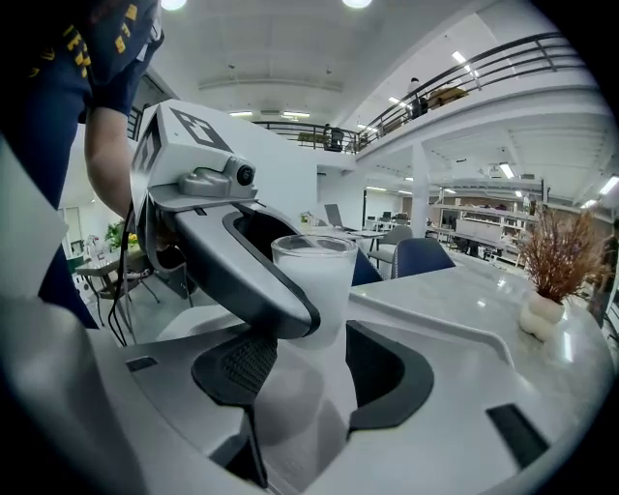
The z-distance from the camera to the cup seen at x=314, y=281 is 0.10 metres.
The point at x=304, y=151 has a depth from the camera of 2.49 metres.
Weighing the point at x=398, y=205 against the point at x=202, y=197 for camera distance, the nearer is the point at x=202, y=197.
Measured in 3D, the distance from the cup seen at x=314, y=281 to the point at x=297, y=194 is 2.87 metres.
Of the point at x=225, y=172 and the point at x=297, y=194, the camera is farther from the point at x=297, y=194.
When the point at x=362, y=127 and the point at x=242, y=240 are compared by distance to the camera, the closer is the point at x=242, y=240.
